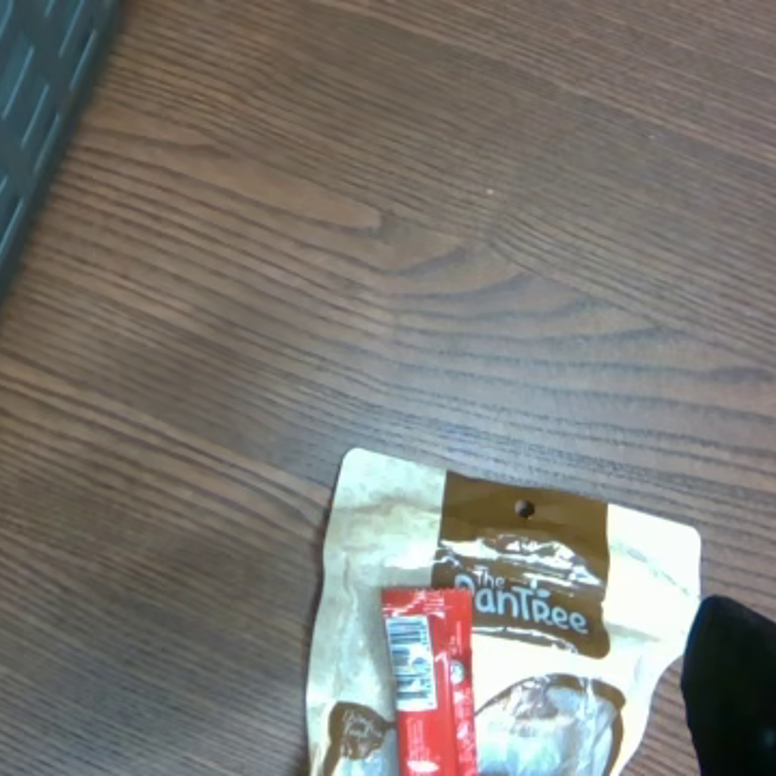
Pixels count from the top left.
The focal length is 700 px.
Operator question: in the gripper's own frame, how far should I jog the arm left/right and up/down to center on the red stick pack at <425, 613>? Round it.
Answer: 5 cm right / 12 cm down.
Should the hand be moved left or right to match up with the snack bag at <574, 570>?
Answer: Right.
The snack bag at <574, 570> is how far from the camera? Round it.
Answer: 28 cm.
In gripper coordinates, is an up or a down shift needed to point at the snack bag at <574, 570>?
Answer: Down.
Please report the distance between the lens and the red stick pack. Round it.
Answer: 26 cm.
